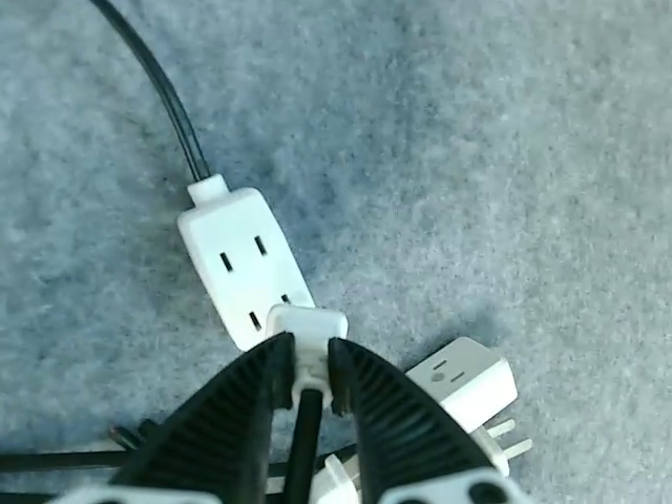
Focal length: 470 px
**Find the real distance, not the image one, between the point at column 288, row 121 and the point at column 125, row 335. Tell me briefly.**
approx 9.1 centimeters

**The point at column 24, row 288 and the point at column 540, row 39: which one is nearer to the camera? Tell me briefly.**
The point at column 24, row 288.

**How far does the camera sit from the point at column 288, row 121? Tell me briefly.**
That's 16.8 centimeters.

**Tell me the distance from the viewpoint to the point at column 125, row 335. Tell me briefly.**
Roughly 15.7 centimeters.

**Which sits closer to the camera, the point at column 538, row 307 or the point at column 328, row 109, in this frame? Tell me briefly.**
The point at column 328, row 109, it seems.

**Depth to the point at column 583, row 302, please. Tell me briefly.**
Around 23.1 centimeters.

